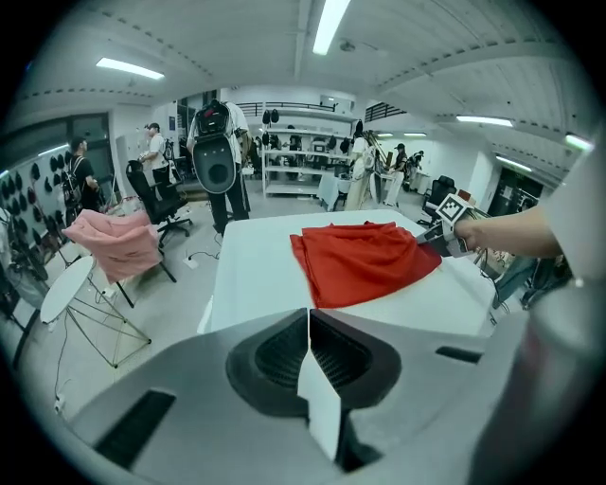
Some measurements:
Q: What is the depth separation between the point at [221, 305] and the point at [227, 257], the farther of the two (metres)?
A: about 0.10 m
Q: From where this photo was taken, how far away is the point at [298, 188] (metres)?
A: about 3.32 m
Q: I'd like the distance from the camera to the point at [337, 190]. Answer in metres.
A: about 2.14 m
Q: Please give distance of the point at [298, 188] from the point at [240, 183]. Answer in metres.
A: about 2.19 m
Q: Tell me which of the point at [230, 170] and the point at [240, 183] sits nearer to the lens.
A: the point at [230, 170]
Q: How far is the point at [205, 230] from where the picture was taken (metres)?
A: about 1.80 m
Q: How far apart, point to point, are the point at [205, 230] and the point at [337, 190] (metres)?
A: about 2.05 m
